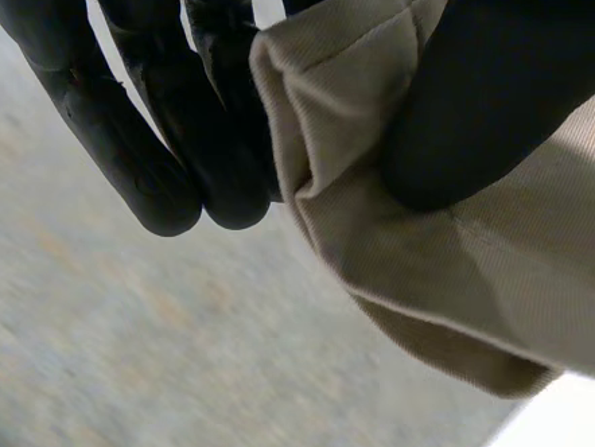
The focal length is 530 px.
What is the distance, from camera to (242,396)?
0.681 metres

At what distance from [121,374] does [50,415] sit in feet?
0.327

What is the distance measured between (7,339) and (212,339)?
0.831 ft

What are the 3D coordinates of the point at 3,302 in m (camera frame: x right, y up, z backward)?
(-0.367, -0.099, -0.652)

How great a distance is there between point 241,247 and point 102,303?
0.190 meters

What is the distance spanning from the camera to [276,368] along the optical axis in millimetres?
688

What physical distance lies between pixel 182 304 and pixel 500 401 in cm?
45.2

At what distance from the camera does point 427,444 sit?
2.320 feet

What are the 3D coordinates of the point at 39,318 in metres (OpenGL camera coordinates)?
(-0.324, -0.119, -0.656)

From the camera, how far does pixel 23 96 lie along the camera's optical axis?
666mm

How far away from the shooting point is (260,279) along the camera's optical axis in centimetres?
69.2

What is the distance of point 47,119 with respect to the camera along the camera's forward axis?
2.195ft

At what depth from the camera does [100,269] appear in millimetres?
668

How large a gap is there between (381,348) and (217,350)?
21.8 centimetres

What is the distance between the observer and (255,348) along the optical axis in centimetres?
68.6

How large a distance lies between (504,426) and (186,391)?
434 millimetres

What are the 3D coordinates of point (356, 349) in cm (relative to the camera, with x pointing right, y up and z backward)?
(7.8, -16.8, -70.2)

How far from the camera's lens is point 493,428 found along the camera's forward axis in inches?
28.32
